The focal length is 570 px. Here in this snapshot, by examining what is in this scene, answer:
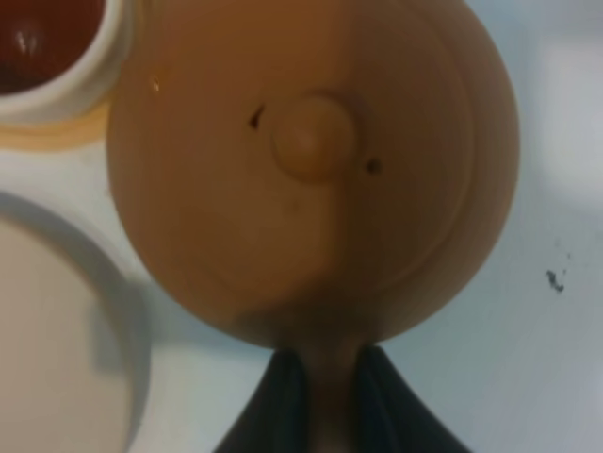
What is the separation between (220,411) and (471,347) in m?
0.085

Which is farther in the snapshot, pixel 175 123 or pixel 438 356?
pixel 438 356

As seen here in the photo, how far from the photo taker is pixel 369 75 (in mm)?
124

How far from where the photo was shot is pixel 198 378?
0.578 feet

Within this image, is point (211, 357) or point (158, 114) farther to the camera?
point (211, 357)

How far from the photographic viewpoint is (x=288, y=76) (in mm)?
122

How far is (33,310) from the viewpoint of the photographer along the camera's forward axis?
153 mm

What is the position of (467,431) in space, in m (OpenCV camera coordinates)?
(0.058, 0.071, 0.203)

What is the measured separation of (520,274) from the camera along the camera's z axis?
19.3 cm

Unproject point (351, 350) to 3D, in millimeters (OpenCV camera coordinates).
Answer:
(10, 24, 113)

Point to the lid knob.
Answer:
[315,137]

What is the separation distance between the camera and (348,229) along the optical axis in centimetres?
12.3

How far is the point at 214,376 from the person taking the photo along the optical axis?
177 mm

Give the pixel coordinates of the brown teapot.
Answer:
(311, 169)

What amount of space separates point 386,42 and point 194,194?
0.053 metres

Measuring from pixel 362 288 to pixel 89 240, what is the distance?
0.083 m

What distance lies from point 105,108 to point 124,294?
0.054 metres

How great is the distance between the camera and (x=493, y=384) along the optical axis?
7.84 inches

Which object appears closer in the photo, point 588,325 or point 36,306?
point 36,306
